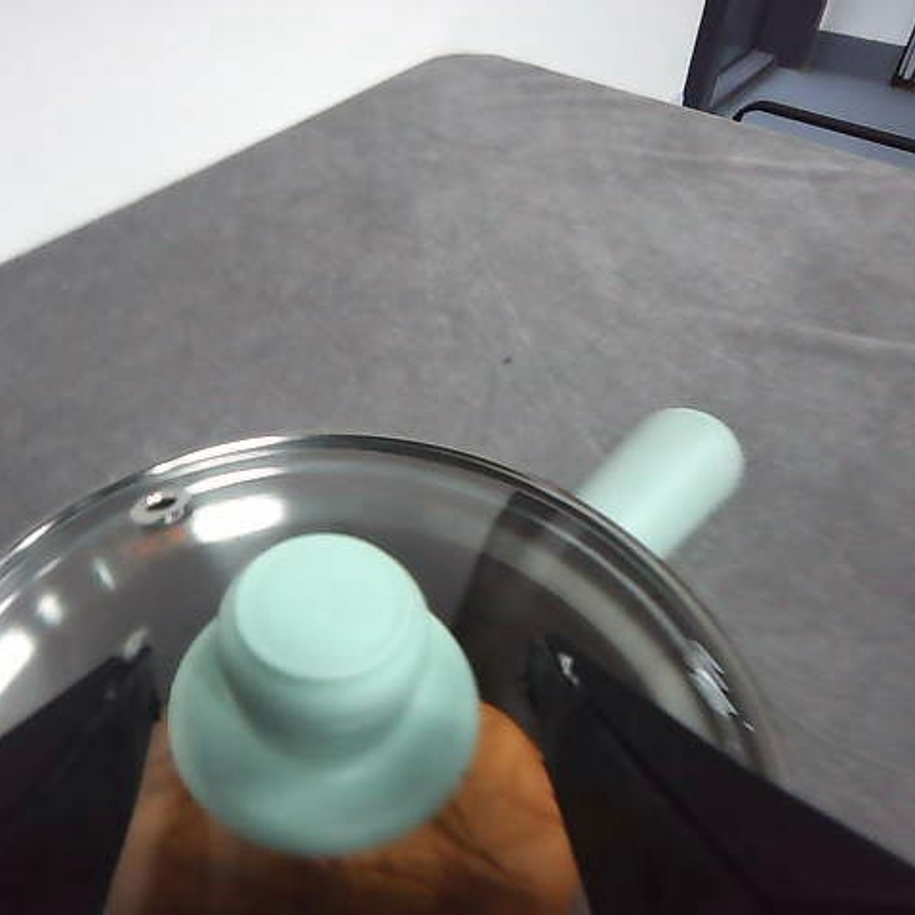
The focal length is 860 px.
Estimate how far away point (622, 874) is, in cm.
9.2
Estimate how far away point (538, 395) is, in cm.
44.2
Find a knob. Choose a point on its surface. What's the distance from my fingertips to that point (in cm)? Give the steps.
Where the fingertips would meet: at (352, 666), depth ≈ 12.3 cm
Knob: at (323, 691), depth ≈ 11.6 cm
Ahead = object depth - fingertip depth = 11.6 - 12.3 = -0.7 cm
Right of the fingertips ≈ -0.4 cm
Down from the fingertips ≈ 0.2 cm
Distance = √(ahead² + right² + down²) = √((-0.7)² + (-0.4)² + 0.2²) = 0.8 cm
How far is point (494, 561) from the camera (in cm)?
20.4
